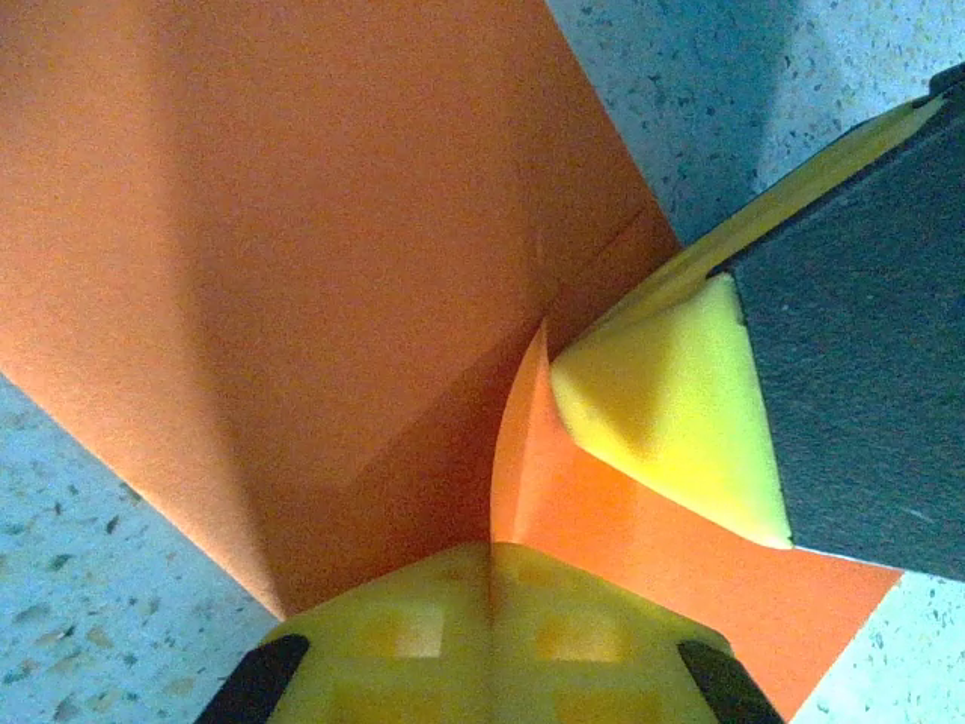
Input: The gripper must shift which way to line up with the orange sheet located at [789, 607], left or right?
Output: right
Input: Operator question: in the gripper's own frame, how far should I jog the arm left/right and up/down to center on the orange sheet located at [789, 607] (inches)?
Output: 2.7 right, 1.5 down
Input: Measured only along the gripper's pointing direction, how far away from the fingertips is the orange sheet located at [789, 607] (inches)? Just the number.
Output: 1.0
